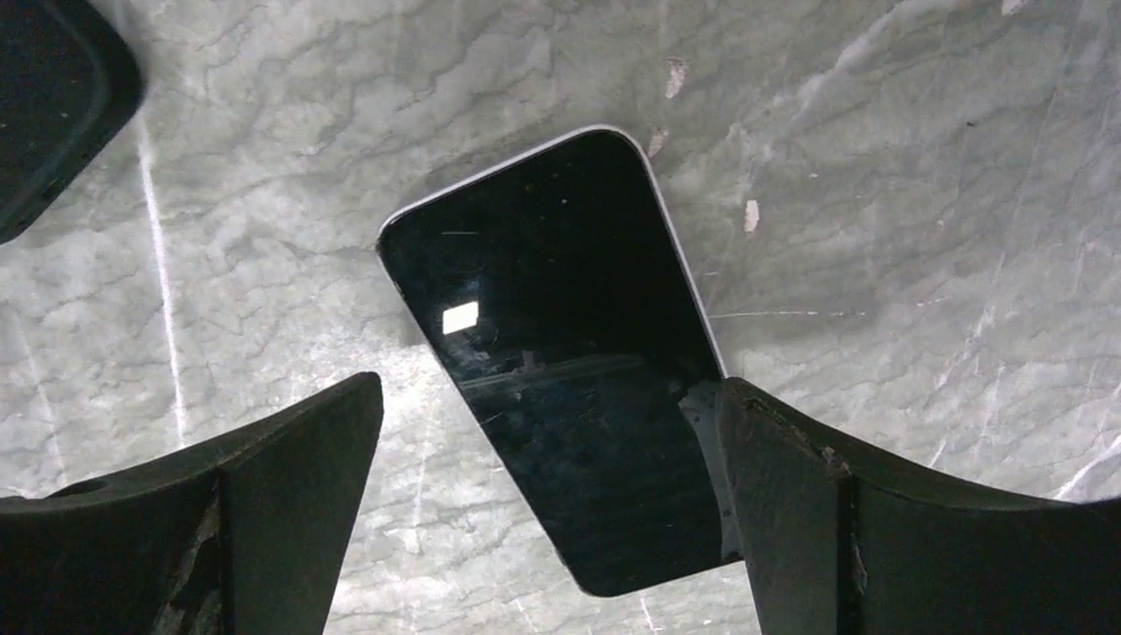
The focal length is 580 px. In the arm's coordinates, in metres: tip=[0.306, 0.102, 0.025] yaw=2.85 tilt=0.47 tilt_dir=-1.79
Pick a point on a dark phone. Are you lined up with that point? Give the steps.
Dark phone: pixel (530, 258)
Going straight down, the gripper lands at: (551, 369)
Offset right in the image ≈ -0.005 m
Offset up in the image ≈ 0.032 m
Image right, in the arm's axes = (cos(yaw), sin(yaw)) = (cos(2.85), sin(2.85)) = (-0.958, 0.287)
Image up, in the arm's axes = (-sin(yaw), cos(yaw)) = (-0.287, -0.958)
Move = offset right × image right + offset up × image up = -0.005 × (-0.958, 0.287) + 0.032 × (-0.287, -0.958) = (-0.004, -0.032) m
New position = tip + move = (0.306, 0.102) + (-0.004, -0.032) = (0.302, 0.070) m
Distance to move = √((-0.004)² + (-0.032)²) = 0.032 m
Lined up (within 0.02 m)? 0.032 ≥ 0.02, so no
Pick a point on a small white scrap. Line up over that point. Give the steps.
Small white scrap: pixel (678, 66)
Going straight down, the gripper lands at: (551, 369)
Offset right in the image ≈ 0.030 m
Offset up in the image ≈ 0.077 m
Image right, in the arm's axes = (cos(yaw), sin(yaw)) = (cos(2.85), sin(2.85)) = (-0.958, 0.287)
Image up, in the arm's axes = (-sin(yaw), cos(yaw)) = (-0.287, -0.958)
Move = offset right × image right + offset up × image up = 0.030 × (-0.958, 0.287) + 0.077 × (-0.287, -0.958) = (-0.051, -0.065) m
New position = tip + move = (0.306, 0.102) + (-0.051, -0.065) = (0.255, 0.037) m
Distance to move = √((-0.051)² + (-0.065)²) = 0.083 m
Lined up already (within 0.02 m)? 0.083 ≥ 0.02, so no
